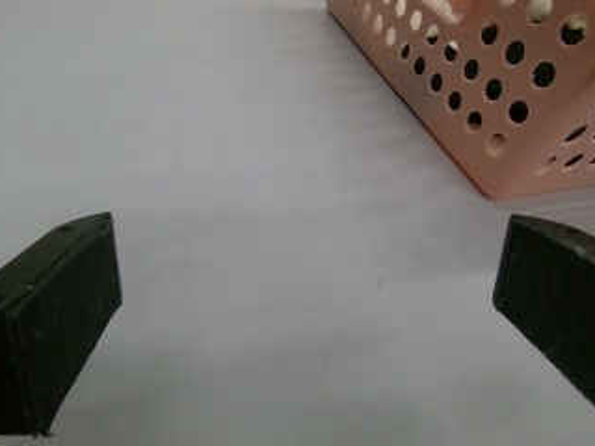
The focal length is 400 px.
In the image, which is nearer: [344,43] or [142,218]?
[142,218]

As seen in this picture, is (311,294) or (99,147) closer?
(311,294)

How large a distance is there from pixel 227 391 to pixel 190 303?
0.091ft

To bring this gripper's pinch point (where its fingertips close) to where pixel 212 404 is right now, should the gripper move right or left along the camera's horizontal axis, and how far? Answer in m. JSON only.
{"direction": "left", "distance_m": 0.023}

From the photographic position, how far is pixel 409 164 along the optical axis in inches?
7.11

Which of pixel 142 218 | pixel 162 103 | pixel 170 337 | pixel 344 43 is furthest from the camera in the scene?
pixel 344 43

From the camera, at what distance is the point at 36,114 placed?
0.16 m

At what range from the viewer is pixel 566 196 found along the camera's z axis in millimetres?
186

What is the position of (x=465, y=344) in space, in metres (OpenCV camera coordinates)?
(0.051, 0.037, 0.128)

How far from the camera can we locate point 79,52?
19.1 cm

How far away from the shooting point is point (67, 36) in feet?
0.65

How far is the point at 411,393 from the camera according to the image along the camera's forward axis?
0.11m

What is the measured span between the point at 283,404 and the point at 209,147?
103 millimetres

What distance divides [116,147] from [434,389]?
0.14 metres

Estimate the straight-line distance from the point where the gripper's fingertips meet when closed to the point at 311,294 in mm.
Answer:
22

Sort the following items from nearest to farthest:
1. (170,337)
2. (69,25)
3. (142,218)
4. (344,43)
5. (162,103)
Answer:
(170,337) → (142,218) → (162,103) → (69,25) → (344,43)

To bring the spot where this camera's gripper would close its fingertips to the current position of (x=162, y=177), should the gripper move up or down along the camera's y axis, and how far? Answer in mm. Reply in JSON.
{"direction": "up", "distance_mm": 24}

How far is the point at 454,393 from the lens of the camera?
11.7 cm

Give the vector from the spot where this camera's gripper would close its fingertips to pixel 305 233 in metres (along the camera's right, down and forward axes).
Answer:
(0.002, -0.003, 0.031)

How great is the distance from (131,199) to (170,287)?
39mm

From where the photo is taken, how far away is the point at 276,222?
0.14 meters

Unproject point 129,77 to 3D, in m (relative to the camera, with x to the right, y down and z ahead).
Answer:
(-0.080, -0.070, 0.185)

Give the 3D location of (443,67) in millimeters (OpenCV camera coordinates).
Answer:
(64, -68, 182)

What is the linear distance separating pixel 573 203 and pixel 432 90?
3.09 inches

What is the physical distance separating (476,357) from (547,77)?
0.321ft

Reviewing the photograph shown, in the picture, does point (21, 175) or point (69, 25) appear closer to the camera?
point (21, 175)

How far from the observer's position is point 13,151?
0.467 ft
